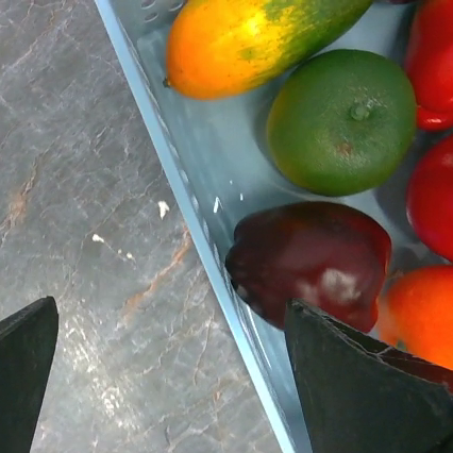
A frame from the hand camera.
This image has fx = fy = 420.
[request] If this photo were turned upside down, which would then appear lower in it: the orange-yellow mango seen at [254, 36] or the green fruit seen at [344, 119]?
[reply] the orange-yellow mango
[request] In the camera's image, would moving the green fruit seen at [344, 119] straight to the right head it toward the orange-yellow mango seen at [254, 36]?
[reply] no
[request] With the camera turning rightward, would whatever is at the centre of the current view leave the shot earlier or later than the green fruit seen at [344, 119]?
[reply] earlier
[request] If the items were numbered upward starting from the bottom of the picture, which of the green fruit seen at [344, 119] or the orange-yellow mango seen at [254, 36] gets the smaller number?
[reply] the green fruit
